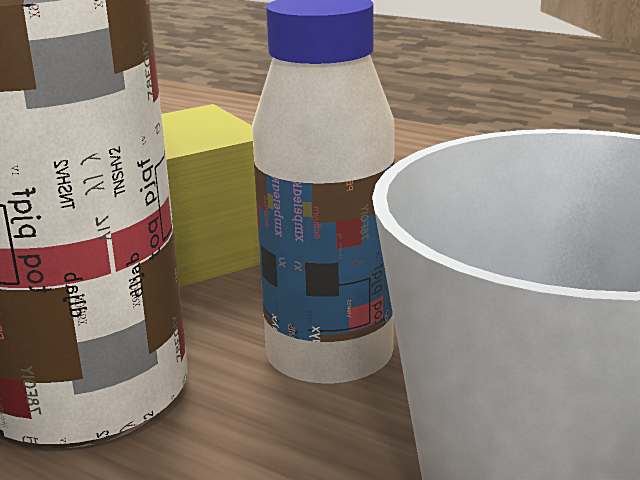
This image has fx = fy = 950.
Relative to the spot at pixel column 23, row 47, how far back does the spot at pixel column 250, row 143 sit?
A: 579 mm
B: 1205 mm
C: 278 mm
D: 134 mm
D
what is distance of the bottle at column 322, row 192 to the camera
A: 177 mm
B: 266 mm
B
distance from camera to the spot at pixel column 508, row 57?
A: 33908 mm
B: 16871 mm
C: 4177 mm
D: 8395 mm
C
